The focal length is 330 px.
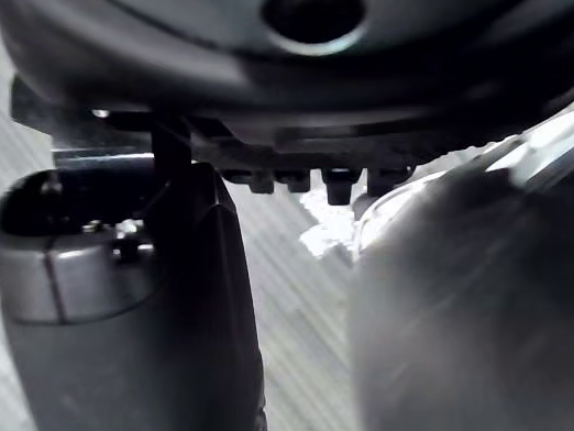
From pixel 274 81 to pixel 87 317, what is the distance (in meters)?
0.045

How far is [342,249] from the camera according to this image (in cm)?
70.4

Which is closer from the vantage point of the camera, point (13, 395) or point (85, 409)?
point (85, 409)

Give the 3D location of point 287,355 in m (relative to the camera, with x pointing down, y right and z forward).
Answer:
(0.333, 0.002, 0.776)

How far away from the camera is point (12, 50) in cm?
5.1

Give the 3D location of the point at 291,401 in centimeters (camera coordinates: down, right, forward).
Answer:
(45.9, 1.3, 80.2)

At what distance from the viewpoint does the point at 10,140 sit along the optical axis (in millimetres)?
752

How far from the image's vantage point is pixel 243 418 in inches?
2.98

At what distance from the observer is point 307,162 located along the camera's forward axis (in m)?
0.079

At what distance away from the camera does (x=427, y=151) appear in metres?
0.072

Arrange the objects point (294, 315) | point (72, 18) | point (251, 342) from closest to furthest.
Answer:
point (72, 18) → point (251, 342) → point (294, 315)

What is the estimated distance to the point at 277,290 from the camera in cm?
74.6

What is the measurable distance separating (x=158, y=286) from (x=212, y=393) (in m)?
0.028

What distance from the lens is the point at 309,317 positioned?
749mm

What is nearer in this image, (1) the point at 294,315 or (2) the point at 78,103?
(2) the point at 78,103

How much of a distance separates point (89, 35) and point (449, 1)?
1.87 inches

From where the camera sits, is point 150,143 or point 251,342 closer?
point 150,143

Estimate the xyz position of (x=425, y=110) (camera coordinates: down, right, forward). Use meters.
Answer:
(-0.017, 0.023, 0.055)

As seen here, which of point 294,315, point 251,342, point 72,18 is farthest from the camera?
point 294,315

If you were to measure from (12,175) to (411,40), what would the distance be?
3.201 feet

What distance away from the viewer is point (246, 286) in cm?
8.3

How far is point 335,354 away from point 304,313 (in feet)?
0.403

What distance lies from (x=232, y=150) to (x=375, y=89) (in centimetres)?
3.3
